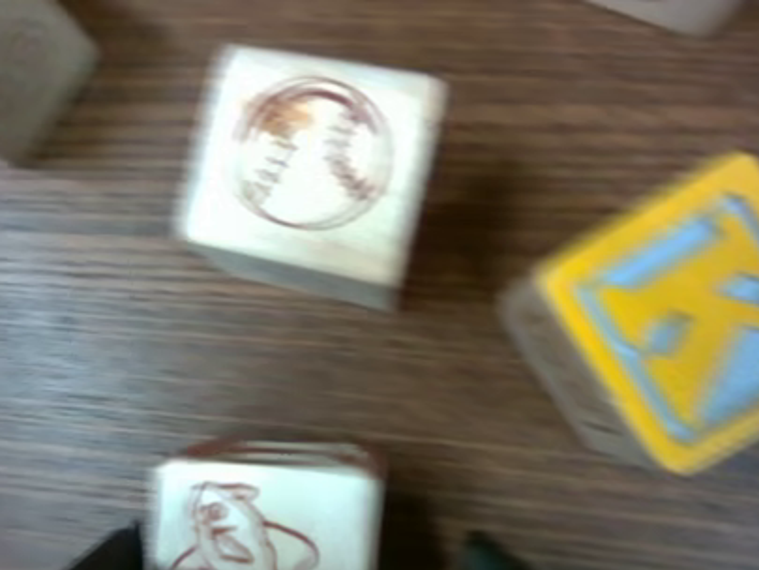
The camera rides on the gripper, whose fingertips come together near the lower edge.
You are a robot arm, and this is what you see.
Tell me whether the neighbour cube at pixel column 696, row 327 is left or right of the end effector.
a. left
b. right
b.
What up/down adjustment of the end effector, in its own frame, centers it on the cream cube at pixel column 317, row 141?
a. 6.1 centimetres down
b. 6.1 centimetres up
b.
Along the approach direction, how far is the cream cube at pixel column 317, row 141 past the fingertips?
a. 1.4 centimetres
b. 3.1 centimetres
a.
